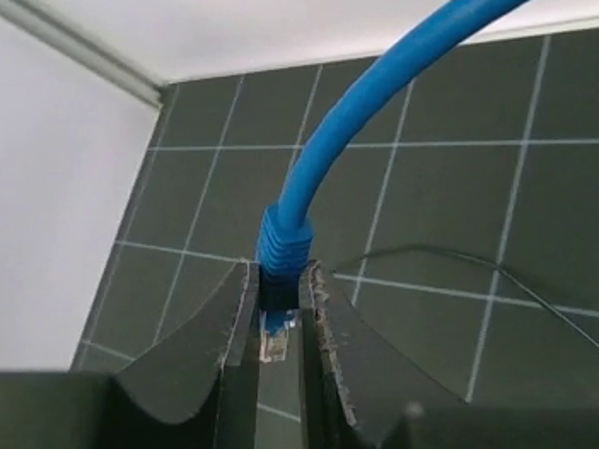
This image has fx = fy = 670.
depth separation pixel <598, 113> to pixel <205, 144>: 10.1 in
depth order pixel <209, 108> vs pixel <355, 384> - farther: Pixel <209, 108>
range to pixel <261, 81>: 25.8 in
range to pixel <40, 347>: 27.8 in
